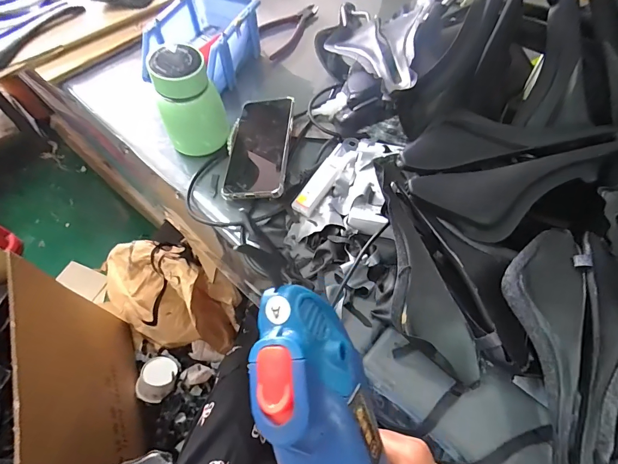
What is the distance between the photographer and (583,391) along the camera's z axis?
308mm

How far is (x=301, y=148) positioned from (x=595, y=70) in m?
0.340

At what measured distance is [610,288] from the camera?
330 millimetres

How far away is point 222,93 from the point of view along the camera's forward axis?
560 mm

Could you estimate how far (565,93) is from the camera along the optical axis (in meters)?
0.381

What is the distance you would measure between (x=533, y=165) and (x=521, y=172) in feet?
0.050

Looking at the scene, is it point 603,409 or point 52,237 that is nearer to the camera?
point 603,409

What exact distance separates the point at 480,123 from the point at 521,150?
0.191 ft

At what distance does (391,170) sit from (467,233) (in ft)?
0.345

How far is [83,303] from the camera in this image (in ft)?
2.759

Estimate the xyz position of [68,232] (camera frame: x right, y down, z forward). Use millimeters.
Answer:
(-1004, 3, 1479)

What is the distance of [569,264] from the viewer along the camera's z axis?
1.101 feet

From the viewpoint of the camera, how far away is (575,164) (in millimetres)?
362

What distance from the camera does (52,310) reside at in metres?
0.774

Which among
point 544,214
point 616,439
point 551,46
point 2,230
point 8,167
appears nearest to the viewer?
point 616,439

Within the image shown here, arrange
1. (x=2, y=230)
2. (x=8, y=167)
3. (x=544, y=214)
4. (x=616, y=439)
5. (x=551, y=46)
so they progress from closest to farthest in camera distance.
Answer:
1. (x=616, y=439)
2. (x=551, y=46)
3. (x=544, y=214)
4. (x=2, y=230)
5. (x=8, y=167)

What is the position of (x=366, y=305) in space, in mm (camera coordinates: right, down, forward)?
(62, 78, 379)

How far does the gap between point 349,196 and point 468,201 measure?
132 millimetres

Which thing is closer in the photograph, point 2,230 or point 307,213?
point 307,213

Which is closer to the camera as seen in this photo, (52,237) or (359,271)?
(359,271)

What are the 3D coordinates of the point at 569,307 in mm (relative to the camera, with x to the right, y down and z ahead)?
(236, 69, 321)

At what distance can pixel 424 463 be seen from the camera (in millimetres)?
154

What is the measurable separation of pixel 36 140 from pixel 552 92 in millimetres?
2019
